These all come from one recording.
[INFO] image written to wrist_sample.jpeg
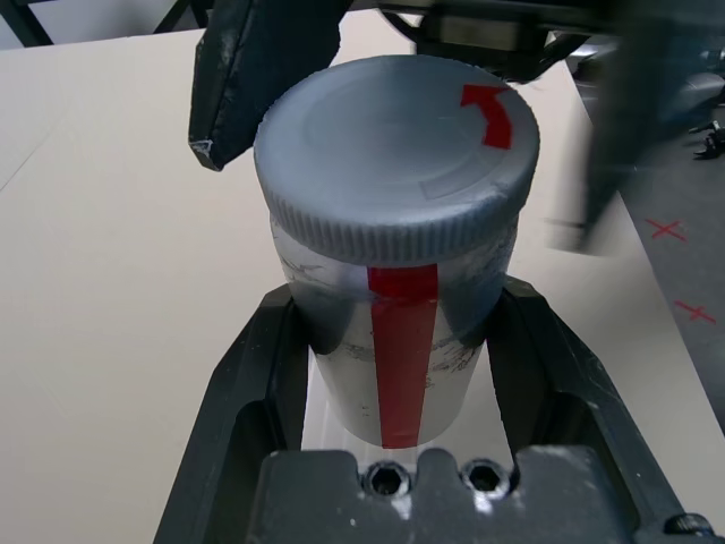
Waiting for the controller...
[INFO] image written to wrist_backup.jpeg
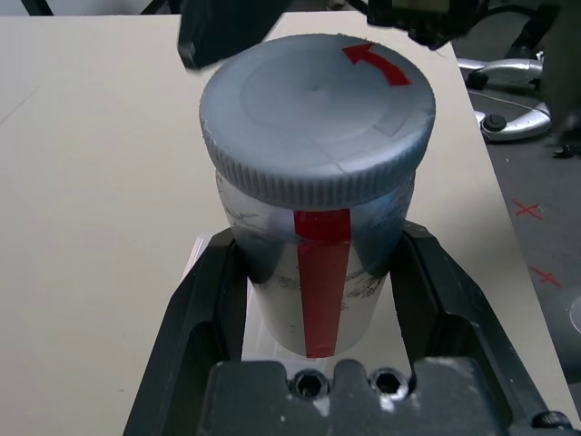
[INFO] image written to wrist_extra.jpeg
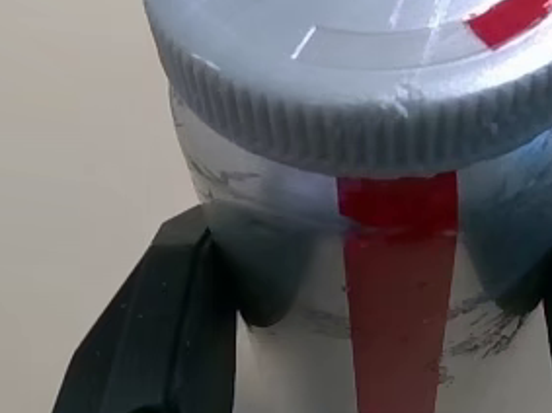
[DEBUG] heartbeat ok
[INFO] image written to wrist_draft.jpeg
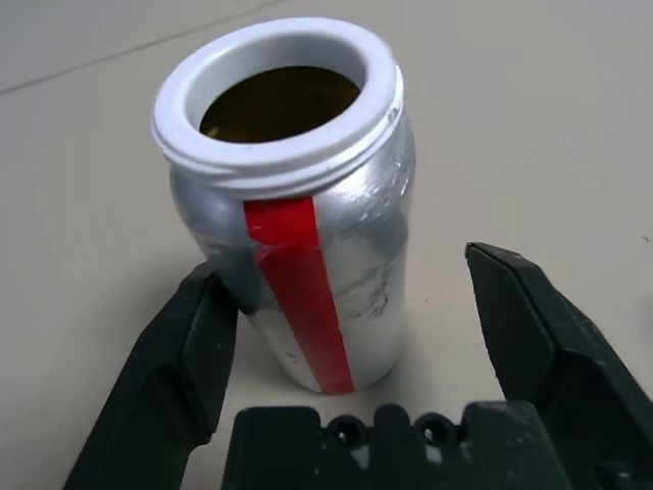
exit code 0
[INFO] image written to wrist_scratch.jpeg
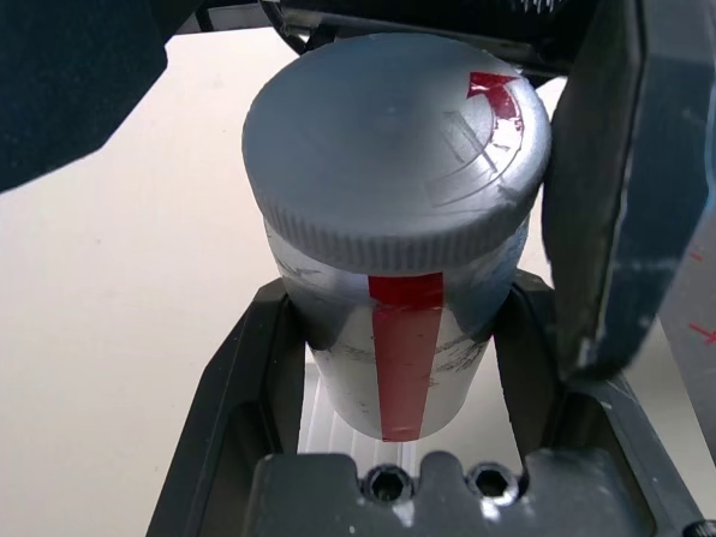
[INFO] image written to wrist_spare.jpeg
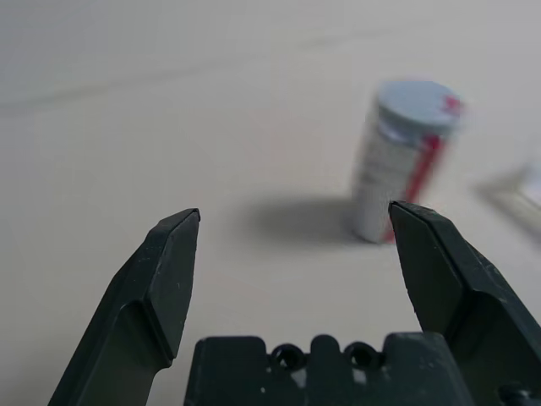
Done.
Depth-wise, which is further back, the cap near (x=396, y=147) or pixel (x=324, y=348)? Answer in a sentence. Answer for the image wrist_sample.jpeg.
Comparing how far the cap near (x=396, y=147) and pixel (x=324, y=348) are from the camera, the farther is pixel (x=324, y=348).
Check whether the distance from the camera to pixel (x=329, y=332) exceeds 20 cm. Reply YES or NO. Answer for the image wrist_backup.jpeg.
NO
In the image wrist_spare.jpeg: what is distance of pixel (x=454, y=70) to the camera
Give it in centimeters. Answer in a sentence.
From where the picture was taken, pixel (x=454, y=70) is about 42.4 cm away.
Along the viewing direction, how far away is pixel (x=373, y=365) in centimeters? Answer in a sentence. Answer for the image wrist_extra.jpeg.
The camera sees pixel (x=373, y=365) at a depth of 10.3 cm.
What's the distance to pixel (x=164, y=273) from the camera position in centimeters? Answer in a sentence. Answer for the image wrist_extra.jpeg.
The camera is separated from pixel (x=164, y=273) by 9.9 cm.
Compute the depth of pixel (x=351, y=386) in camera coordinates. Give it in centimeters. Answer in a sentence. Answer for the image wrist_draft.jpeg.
From where the picture was taken, pixel (x=351, y=386) is about 14.5 cm away.
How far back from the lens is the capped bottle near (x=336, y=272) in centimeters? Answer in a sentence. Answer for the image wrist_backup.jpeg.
The distance from the camera to the capped bottle near (x=336, y=272) is 9.0 cm.
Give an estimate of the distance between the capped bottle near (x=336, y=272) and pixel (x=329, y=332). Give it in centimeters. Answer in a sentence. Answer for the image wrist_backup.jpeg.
As the crow flies, the capped bottle near (x=336, y=272) to pixel (x=329, y=332) is 3.6 cm.
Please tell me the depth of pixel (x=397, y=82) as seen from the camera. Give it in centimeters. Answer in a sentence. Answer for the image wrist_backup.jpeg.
The estimated depth of pixel (x=397, y=82) from the camera is 7.7 cm.
